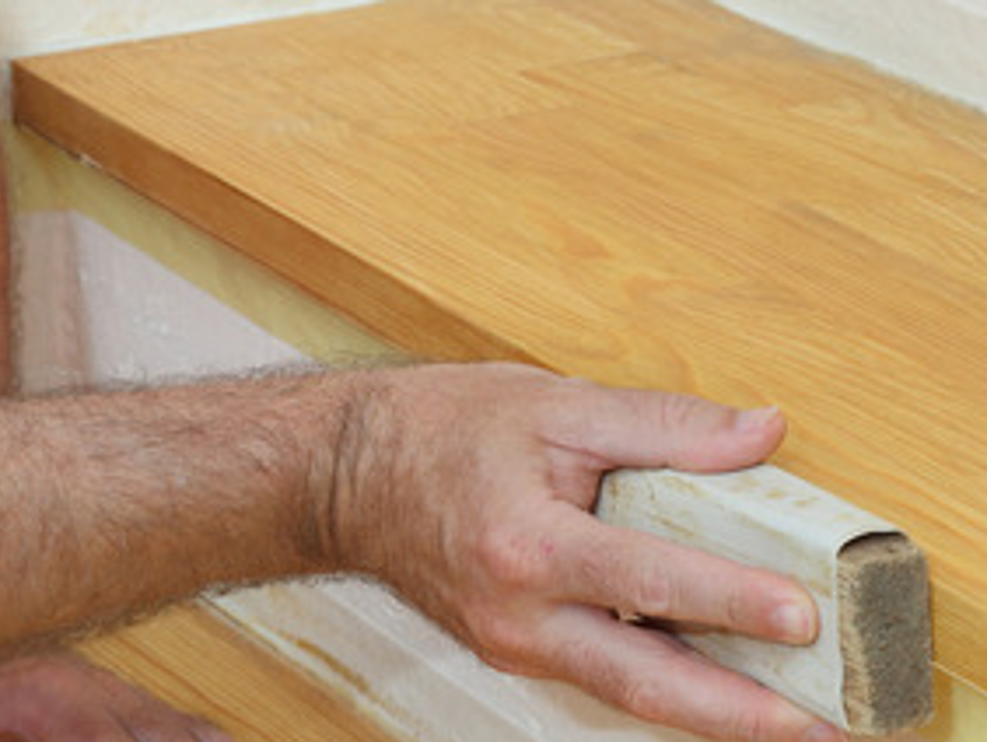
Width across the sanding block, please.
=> 54 millimetres.
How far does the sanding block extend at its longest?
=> 98 millimetres.
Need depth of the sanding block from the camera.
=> 1048 millimetres.
